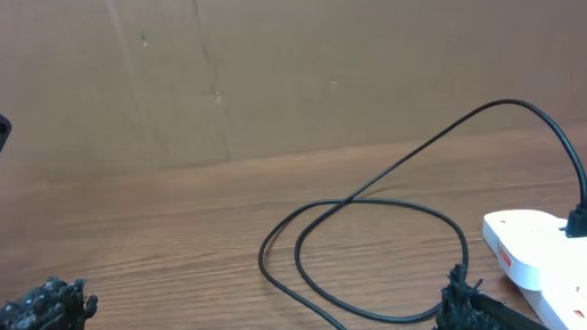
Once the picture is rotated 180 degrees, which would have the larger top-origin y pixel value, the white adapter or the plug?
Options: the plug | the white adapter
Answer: the plug
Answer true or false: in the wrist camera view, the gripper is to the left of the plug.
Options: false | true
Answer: true
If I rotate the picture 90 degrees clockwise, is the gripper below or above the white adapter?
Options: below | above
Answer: above
